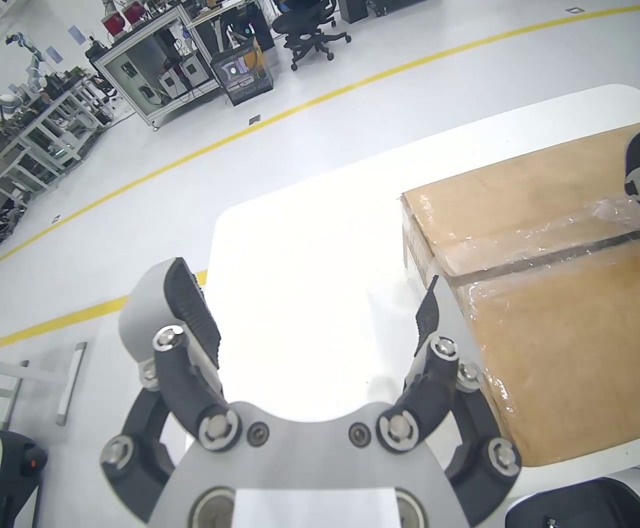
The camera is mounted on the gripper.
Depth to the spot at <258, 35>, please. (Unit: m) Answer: 3.02
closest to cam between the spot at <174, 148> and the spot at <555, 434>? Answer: spot at <555, 434>
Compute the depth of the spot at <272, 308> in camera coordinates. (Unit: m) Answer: 0.43
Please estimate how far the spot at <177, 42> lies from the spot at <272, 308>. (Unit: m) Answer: 4.00
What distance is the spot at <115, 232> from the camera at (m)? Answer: 1.98
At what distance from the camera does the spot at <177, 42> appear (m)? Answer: 2.74
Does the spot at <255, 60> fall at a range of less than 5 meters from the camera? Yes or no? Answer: yes
